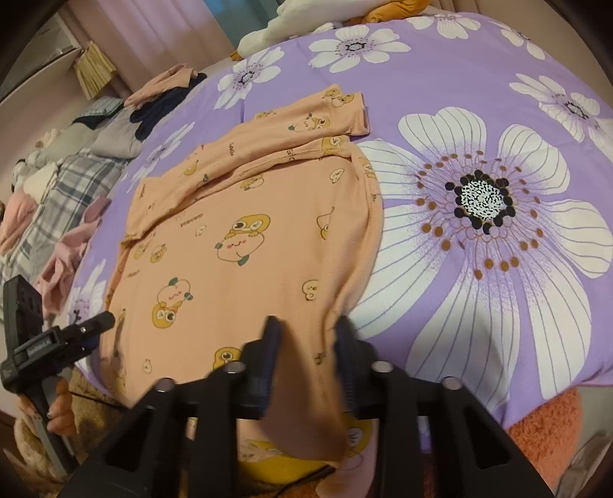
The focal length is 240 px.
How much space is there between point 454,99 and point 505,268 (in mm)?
217

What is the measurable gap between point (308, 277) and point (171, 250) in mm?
153

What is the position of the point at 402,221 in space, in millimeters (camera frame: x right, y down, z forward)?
(57, -25, 130)

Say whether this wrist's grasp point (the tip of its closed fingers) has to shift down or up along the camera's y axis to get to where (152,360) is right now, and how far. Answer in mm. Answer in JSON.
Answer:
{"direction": "down", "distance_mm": 40}

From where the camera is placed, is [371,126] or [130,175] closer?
[371,126]

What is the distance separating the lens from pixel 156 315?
16.7 cm

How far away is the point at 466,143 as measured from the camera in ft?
0.47

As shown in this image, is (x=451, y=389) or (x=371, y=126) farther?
(x=371, y=126)

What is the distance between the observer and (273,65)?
43.7cm

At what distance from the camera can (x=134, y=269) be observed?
22.8 cm

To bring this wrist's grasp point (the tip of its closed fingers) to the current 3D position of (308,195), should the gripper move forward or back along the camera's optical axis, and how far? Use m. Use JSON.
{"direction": "forward", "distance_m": 0.040}

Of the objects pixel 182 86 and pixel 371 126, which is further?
pixel 182 86

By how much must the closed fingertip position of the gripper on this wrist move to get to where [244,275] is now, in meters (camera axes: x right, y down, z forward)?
(-0.042, -0.029, 0.024)

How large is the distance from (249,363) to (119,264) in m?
0.30

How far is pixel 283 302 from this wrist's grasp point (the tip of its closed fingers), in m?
0.02

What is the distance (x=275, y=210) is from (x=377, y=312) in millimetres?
107

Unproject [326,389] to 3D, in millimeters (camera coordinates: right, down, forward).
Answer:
(10, 59, 101)

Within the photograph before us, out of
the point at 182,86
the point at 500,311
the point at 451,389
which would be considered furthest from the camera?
the point at 182,86

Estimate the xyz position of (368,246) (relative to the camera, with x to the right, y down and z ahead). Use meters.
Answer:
(0.035, -0.009, 0.127)

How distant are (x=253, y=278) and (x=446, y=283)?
114 millimetres

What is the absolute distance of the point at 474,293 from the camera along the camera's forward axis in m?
0.10

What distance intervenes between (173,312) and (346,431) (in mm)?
148

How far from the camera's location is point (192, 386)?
0.07m

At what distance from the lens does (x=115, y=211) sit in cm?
44.8

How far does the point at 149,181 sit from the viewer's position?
0.30 m

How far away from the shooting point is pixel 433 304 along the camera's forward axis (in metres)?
0.10

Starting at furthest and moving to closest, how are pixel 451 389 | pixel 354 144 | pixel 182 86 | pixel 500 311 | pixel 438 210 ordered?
1. pixel 182 86
2. pixel 354 144
3. pixel 438 210
4. pixel 500 311
5. pixel 451 389
